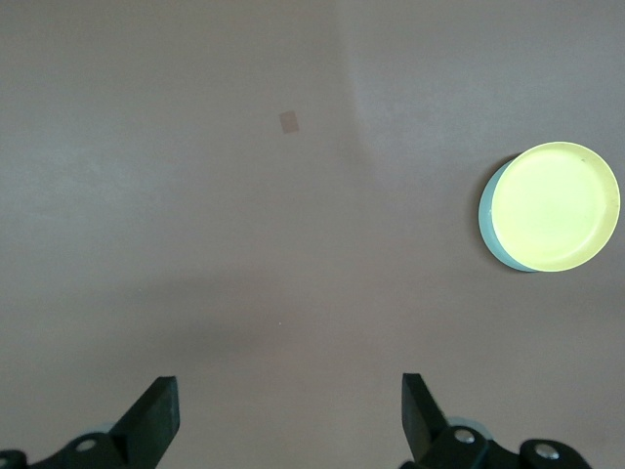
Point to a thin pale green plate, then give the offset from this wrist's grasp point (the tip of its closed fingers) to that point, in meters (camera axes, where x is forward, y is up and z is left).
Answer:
(557, 207), offset (0.393, 0.108, -0.369)

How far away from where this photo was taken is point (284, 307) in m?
0.588

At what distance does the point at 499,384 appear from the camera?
603 mm

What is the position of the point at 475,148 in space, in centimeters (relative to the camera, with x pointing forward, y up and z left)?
(55.9, 13.4, -23.7)

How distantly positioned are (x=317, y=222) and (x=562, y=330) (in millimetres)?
424

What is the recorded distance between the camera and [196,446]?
2.021 ft

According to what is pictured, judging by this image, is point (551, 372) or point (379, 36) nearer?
point (379, 36)

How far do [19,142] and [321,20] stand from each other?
48.0 centimetres

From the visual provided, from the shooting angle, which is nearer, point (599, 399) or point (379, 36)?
point (379, 36)

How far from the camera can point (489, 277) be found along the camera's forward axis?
583mm

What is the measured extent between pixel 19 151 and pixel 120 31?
9.22 inches

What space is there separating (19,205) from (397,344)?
2.030 ft

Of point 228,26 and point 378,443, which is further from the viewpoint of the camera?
point 378,443

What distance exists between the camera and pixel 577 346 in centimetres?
59.6

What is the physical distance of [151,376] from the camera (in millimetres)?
602

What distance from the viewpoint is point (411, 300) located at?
1.924ft

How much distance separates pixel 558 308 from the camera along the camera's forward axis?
0.589 metres

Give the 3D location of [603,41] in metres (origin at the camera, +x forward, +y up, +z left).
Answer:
(0.540, 0.283, -0.412)
